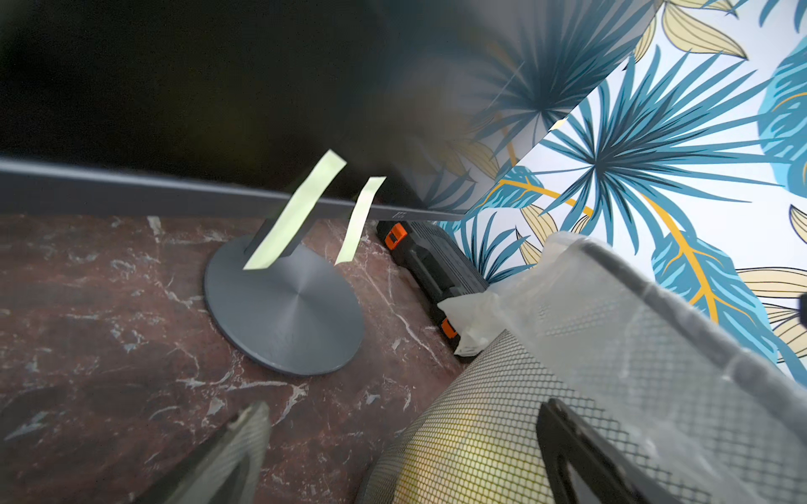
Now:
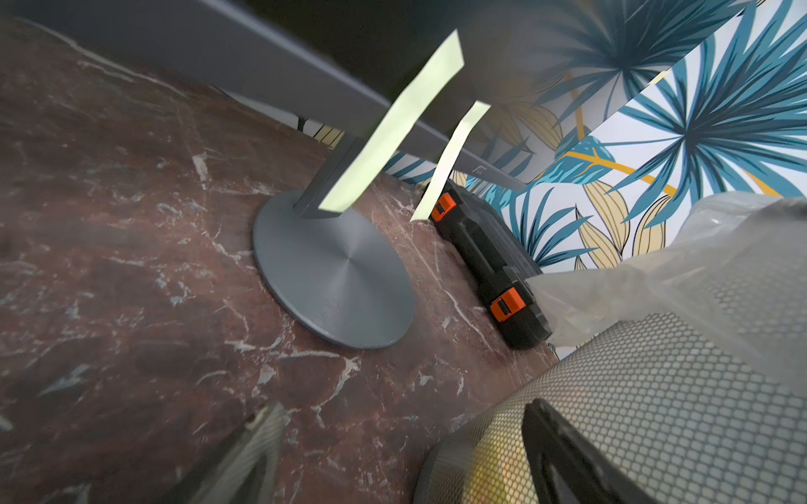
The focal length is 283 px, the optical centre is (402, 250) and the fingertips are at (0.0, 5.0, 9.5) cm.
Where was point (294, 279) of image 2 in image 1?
[243, 318]
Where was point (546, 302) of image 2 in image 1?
[454, 321]
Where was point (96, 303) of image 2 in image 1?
[53, 356]
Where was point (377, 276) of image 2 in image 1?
[327, 307]
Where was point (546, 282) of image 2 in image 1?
[450, 305]
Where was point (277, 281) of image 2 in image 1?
[226, 321]
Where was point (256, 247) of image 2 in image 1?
[207, 291]
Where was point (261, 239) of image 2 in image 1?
[212, 284]
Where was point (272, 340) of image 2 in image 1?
[221, 375]
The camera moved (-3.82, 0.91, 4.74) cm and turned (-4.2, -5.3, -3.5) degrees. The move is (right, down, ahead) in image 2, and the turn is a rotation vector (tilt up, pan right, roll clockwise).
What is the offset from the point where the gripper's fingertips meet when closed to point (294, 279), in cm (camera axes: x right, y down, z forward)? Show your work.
In image 1: (243, 318)
Lens distortion: small
With the camera's turn undone = (243, 318) rotated by (4.2, 5.3, 3.5) degrees = (275, 285)
Shift in x = 275 − 294 = -19 px
Pixels from centre = 275 − 402 = -127 px
Depth = (focal length × move right − pixels from centre × move ahead) ÷ shift = (283 × (-3.82) − (-127) × 4.74) ÷ (-19) = (-1081.06 − (-601.98)) ÷ (-19) = -479.08 ÷ (-19) = 25.2 cm
Right of the camera ≈ -9.7 cm
Down from the camera ≈ 2.4 cm
Offset = (right, down, depth) − fingertips = (-9.7, 2.4, 25.2) − (0.0, 5.0, 9.5) = (-9.7, -2.6, 15.7) cm
Would the fingertips close on that exact spot? no
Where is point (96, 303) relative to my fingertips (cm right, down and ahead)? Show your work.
In image 1: (53, 356)
Lens distortion: small
With the camera's turn undone = (53, 356) rotated by (4.2, 5.3, 3.5) degrees = (114, 306)
Shift in x = 114 − 96 = 18 px
Pixels from centre = 114 − 402 = -288 px
Depth = (focal length × move right − pixels from centre × move ahead) ÷ shift = (283 × (-3.82) − (-288) × 4.74) ÷ 18 = (-1081.06 − (-1365.12)) ÷ 18 = 284.06 ÷ 18 = 15.8 cm
Right of the camera ≈ -17.2 cm
Down from the camera ≈ 2.7 cm
Offset = (right, down, depth) − fingertips = (-17.2, 2.7, 15.8) − (0.0, 5.0, 9.5) = (-17.2, -2.3, 6.3) cm
Would the fingertips close on that exact spot? no
